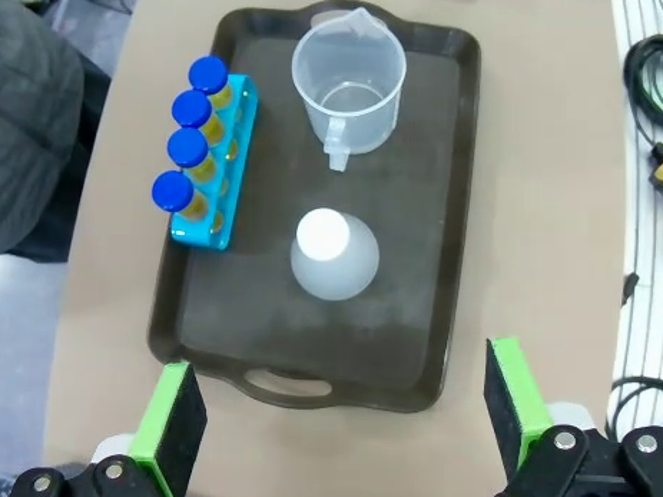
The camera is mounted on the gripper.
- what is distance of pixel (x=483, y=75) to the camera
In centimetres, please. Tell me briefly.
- It's roughly 53.0 centimetres from the lens.
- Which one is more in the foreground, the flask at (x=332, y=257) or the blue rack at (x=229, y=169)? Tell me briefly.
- The flask is closer.
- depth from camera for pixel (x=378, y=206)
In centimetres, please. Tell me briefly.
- 51.3 centimetres.
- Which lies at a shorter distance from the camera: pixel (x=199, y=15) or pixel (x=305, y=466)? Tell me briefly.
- Pixel (x=305, y=466), it seems.
